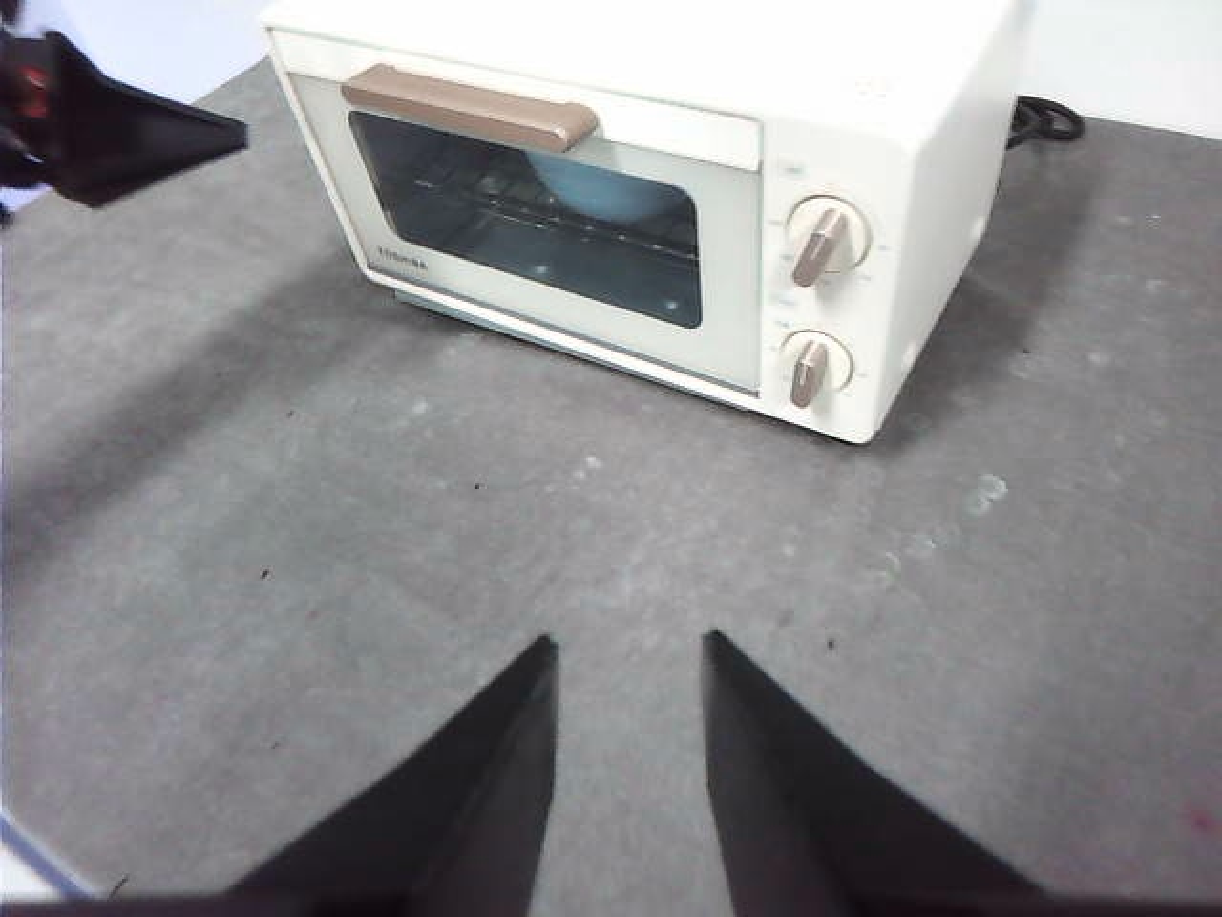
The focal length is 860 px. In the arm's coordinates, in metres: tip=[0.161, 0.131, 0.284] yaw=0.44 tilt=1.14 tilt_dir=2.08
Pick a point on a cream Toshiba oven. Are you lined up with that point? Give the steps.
Cream Toshiba oven: at (728, 205)
Where the gripper would land if lowered straight down: below the image
Gap right in the image: about 0.031 m
Gap up in the image: about 0.288 m
Image right, in the arm's axes = (cos(yaw), sin(yaw)) = (cos(0.44), sin(0.44)) = (0.905, 0.426)
Image up, in the arm's axes = (-sin(yaw), cos(yaw)) = (-0.426, 0.905)
Move = gap right * image right + gap up * image up = 0.031 * (0.905, 0.426) + 0.288 * (-0.426, 0.905) = (-0.095, 0.274) m
Goal = tip + move = (0.161, 0.131) + (-0.095, 0.274) = (0.066, 0.405) m
Length of the move = sqrt((-0.095)^2 + 0.274^2) = 0.290 m
Lined up (within 0.02 m)? 0.290 >= 0.02, so no
